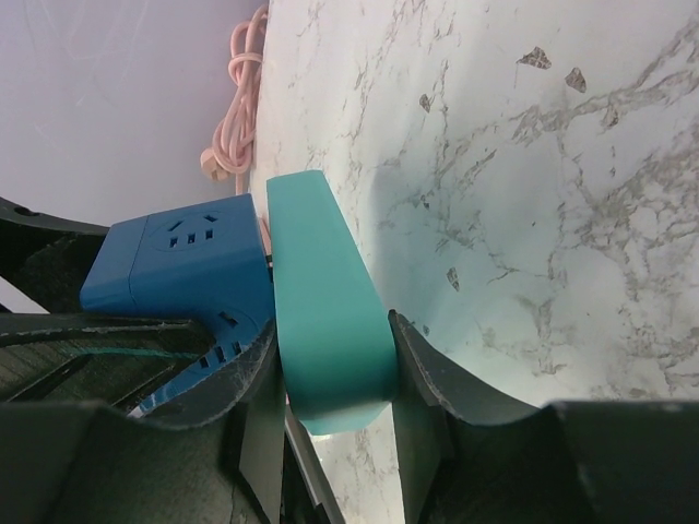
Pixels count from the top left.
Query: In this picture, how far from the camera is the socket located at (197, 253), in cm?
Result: 14.2 cm
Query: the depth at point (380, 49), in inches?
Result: 9.3 in
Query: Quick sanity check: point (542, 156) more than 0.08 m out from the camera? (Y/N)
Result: Y
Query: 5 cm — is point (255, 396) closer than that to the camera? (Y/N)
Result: N
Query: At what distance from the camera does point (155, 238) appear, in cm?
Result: 15.4 cm
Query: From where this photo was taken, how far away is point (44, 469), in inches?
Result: 1.2 in
